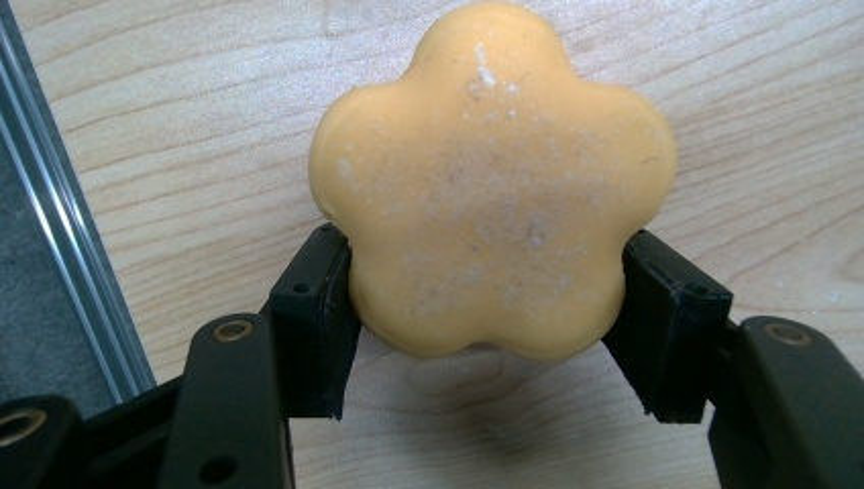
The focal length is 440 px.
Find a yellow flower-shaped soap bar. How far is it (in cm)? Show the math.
Position in the image: (494, 164)
Edges: (350, 92), (620, 302)
Size in the image = √((620 − 350)² + (302 − 92)²) = 342 px
Actual size ≈ 6.1 cm
Distance from the camera = focal length × actual size ÷ size in the image = 440 × 6.1 ÷ 342 = 7.8 cm
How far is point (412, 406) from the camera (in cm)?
11.5
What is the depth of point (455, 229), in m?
0.07
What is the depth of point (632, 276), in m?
0.08
